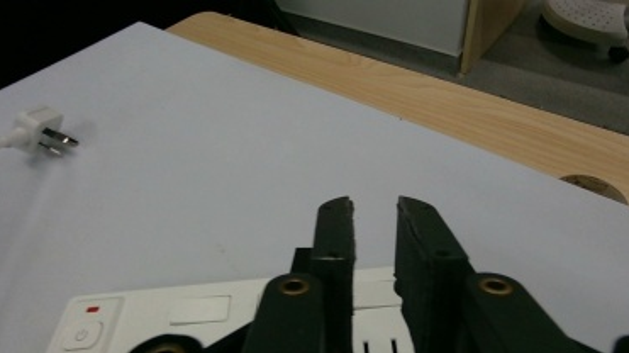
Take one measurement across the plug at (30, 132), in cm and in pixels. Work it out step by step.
Real span ≈ 3.5 cm
Edge pixels: (30, 151), (31, 108)
Span in the image = √((31 - 30)² + (151 - 108)²) = 43 px
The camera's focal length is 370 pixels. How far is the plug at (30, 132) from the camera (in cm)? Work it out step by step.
Distance = focal length · real span / span in the image = 370 · 3.5 / 43 = 30.1 cm
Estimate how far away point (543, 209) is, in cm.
23.5
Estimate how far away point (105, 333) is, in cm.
18.2
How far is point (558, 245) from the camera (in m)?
0.218
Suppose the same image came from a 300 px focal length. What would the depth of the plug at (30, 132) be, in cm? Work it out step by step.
Distance = focal length · real span / span in the image = 300 · 3.5 / 43 = 24.4 cm
